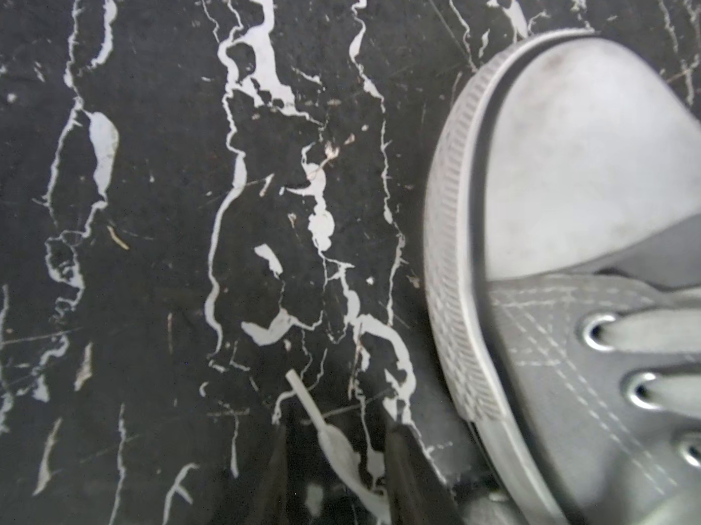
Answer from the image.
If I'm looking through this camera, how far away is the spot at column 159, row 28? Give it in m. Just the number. 0.109
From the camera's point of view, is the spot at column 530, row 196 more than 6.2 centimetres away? Yep
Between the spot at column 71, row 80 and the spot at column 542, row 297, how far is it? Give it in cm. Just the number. 15.0
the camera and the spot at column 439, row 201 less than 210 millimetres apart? Yep
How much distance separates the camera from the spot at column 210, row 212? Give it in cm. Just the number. 10.3
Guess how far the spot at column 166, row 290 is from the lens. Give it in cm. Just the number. 9.8
